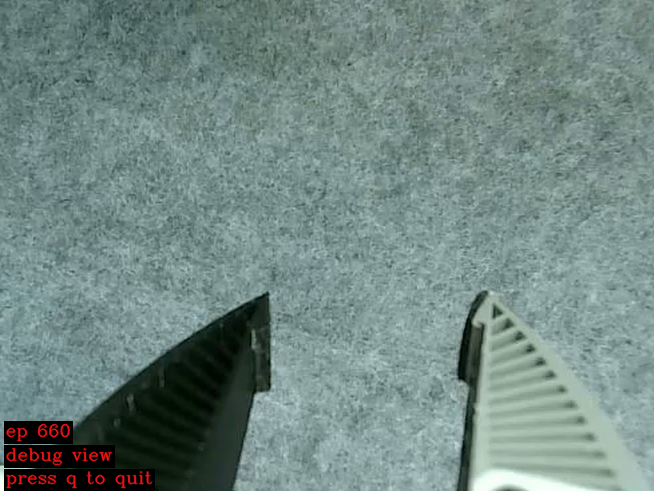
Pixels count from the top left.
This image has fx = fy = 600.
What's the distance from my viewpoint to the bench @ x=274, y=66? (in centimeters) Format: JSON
{"estimate_cm": 19.8}
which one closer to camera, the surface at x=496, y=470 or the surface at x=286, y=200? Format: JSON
{"estimate": "surface at x=496, y=470"}
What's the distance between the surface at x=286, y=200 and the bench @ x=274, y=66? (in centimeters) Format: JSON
{"estimate_cm": 4.5}
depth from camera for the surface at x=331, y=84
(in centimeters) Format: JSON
{"estimate_cm": 19.9}
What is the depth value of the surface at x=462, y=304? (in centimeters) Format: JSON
{"estimate_cm": 20.9}
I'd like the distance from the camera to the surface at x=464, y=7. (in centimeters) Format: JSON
{"estimate_cm": 19.6}
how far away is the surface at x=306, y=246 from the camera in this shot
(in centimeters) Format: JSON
{"estimate_cm": 20.6}
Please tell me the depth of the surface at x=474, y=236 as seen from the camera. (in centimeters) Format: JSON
{"estimate_cm": 20.6}
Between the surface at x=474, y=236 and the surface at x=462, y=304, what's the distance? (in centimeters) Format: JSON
{"estimate_cm": 2.4}
